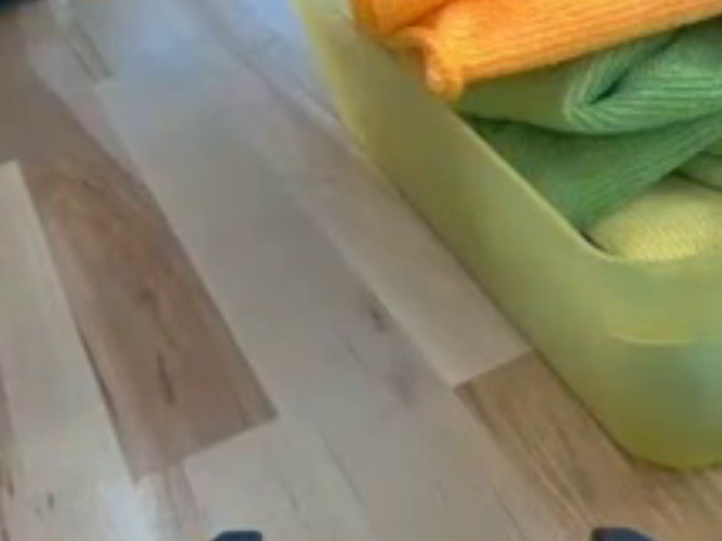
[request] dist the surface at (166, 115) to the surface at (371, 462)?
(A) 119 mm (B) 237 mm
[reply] B
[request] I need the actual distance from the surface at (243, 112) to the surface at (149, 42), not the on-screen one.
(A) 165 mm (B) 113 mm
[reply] B
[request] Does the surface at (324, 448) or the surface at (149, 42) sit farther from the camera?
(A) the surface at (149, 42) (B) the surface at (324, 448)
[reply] A
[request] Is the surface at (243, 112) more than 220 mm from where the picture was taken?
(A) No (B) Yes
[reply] B
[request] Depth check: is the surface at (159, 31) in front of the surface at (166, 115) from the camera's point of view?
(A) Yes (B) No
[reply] B
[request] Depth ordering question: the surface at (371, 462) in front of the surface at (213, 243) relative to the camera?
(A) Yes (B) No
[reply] A
